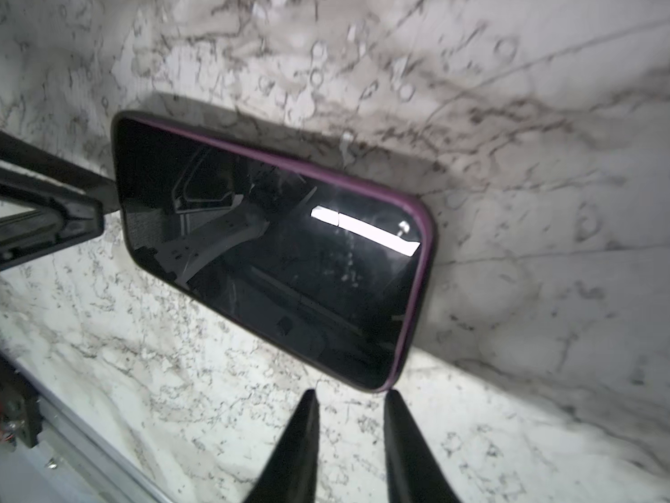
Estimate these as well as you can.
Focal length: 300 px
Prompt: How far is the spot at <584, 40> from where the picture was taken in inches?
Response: 2.8

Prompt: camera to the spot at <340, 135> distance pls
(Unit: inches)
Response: 4.2

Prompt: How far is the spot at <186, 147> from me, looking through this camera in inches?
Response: 4.9

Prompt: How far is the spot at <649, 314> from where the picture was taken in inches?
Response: 3.1

